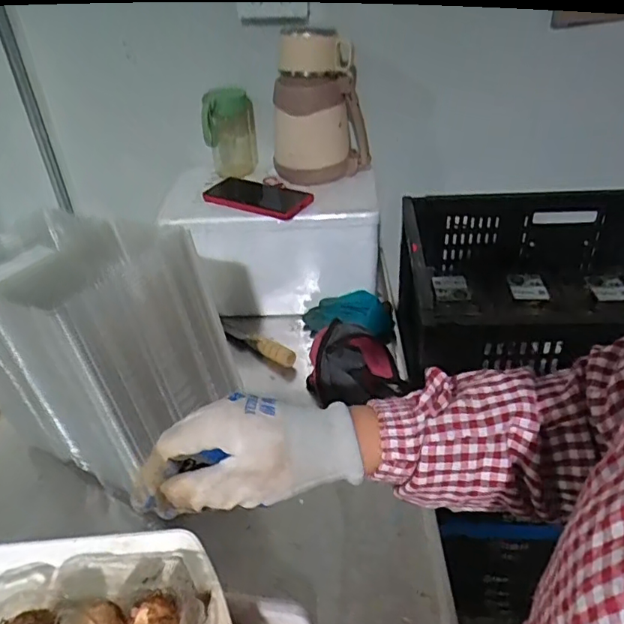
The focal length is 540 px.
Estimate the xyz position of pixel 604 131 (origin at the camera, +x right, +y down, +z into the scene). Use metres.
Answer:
(0.404, -0.250, 0.746)

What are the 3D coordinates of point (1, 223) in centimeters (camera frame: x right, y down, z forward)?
(-63.4, -18.0, 109.8)

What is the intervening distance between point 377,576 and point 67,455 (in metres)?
0.372

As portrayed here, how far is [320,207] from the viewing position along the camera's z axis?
805mm

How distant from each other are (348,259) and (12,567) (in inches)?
22.64

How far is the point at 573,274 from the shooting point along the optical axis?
1104mm

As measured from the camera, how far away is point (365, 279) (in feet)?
2.834

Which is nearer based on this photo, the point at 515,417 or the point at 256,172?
the point at 515,417

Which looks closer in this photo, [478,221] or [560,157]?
[560,157]

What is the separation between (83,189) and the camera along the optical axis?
3.474 ft

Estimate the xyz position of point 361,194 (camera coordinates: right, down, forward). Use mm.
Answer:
(80, -188, 863)

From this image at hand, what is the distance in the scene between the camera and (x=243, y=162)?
960 millimetres

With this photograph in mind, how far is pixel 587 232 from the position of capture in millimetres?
1051

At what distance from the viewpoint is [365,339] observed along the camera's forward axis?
769 mm

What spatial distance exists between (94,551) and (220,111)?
67.8cm

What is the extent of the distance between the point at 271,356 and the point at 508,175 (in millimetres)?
491

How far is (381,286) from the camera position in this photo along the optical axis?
0.961 meters

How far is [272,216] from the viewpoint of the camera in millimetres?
783

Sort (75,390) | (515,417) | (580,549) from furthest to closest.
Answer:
(75,390) → (515,417) → (580,549)

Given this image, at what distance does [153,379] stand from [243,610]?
0.228 metres

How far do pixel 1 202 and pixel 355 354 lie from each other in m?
0.791

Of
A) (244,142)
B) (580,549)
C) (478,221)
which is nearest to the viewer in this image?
(580,549)

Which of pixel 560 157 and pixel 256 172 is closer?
pixel 560 157
